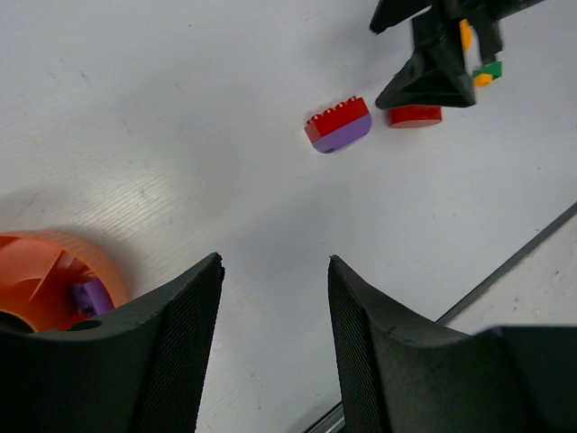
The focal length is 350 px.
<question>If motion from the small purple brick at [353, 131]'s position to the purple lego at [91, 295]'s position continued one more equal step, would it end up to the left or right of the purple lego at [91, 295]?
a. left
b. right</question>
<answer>a</answer>
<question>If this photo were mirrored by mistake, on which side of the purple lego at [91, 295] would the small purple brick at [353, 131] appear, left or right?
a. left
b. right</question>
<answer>a</answer>
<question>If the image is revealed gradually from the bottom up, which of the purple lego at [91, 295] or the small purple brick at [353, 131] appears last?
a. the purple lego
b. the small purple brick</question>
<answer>b</answer>
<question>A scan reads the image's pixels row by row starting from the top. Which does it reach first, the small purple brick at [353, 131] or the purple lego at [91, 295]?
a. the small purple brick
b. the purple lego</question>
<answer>a</answer>
